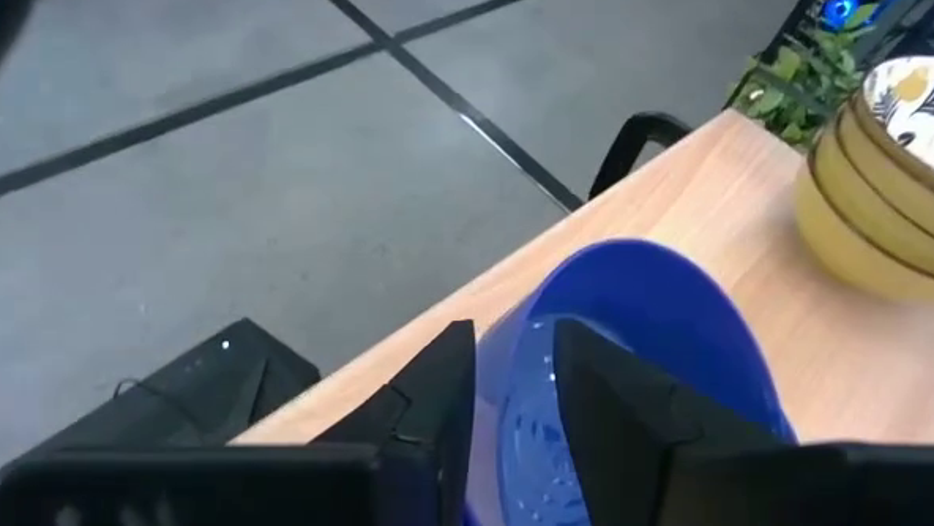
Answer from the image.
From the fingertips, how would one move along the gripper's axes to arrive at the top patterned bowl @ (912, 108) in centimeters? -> In gripper coordinates, the offset from the fingertips to the top patterned bowl @ (912, 108) is 22.4 centimeters right, 3.8 centimeters up and 18.5 centimeters forward.
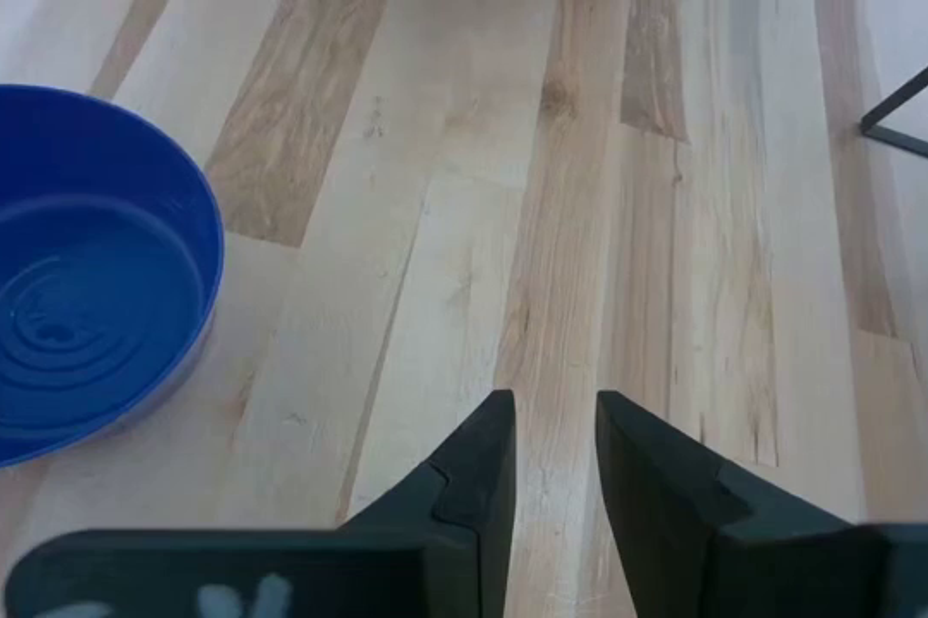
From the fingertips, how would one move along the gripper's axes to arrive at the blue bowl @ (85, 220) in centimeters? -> In gripper coordinates, the offset from the fingertips to the blue bowl @ (85, 220) is 16.3 centimeters left, 1.6 centimeters up and 10.5 centimeters forward.
